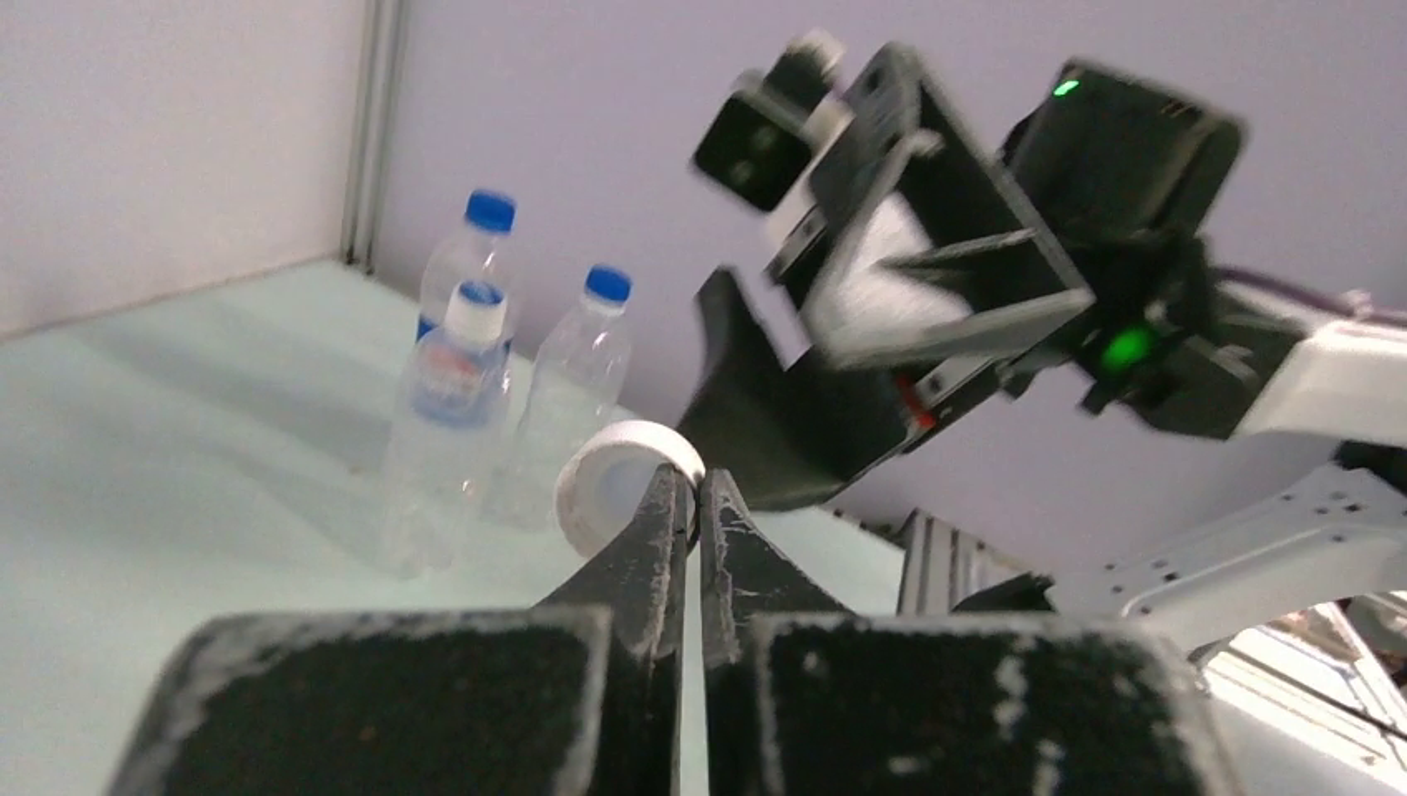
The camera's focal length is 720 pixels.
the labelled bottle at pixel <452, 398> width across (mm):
68
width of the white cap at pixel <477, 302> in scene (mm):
32
